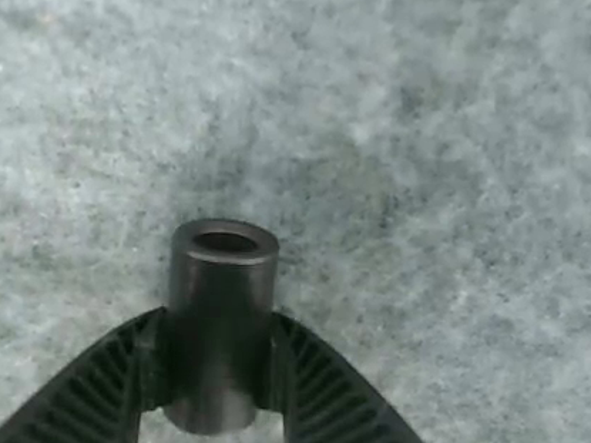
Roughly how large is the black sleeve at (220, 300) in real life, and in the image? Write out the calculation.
Actual size ≈ 3.9 cm
Edge pixels: (209, 435), (227, 219)
Apparent size = sqrt((227 - 209)^2 + (435 - 219)^2) = 217 px
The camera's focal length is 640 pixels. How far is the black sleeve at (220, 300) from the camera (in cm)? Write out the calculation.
Depth = focal length * actual size / apparent size = 640 * 3.9 / 217 = 11.5 cm
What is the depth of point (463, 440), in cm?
13.9
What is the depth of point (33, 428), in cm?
9.3
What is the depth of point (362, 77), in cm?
12.2
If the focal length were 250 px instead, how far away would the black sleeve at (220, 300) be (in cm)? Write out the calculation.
Depth = focal length * actual size / apparent size = 250 * 3.9 / 217 = 4.5 cm
